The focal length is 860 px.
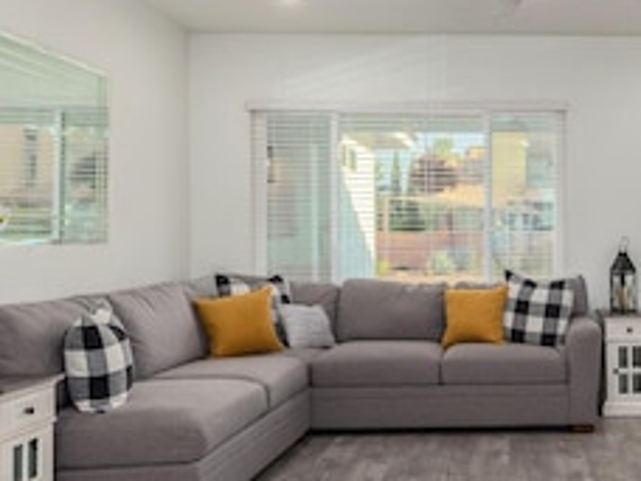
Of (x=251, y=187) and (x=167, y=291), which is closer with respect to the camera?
(x=167, y=291)

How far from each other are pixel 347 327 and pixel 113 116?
1.81 meters

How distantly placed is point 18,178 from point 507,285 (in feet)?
8.92

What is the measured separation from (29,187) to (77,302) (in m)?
0.59

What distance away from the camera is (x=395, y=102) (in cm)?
588

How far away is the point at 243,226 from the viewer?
20.0 ft

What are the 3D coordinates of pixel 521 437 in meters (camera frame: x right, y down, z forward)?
(1.13, 1.11, 4.72)

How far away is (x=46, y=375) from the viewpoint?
3515mm

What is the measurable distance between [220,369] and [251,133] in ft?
6.79

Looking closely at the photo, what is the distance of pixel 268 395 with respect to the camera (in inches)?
169

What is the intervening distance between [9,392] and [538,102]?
3780mm

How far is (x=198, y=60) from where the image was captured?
243 inches

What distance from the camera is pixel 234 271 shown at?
611cm

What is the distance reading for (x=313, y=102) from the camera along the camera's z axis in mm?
5997

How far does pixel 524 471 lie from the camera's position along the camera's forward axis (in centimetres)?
405

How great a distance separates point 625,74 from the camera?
556 centimetres

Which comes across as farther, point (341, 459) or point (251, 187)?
point (251, 187)

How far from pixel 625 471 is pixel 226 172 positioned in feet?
11.1

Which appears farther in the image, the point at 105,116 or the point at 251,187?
the point at 251,187

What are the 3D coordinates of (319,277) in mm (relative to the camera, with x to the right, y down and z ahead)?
(31, 247, 6001)

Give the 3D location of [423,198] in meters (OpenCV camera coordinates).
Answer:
(0.72, -0.29, 5.88)
